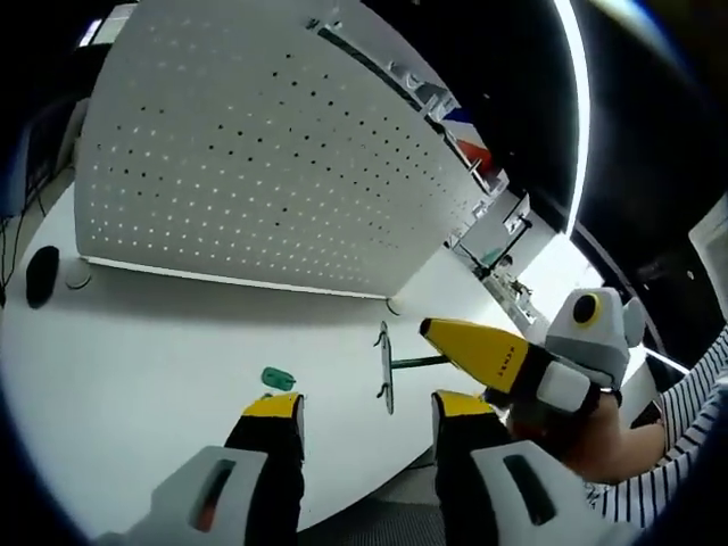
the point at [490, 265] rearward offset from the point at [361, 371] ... 1648 mm
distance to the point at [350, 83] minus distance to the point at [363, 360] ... -215 mm
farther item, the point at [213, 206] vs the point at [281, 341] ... the point at [281, 341]
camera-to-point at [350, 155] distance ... 294 mm
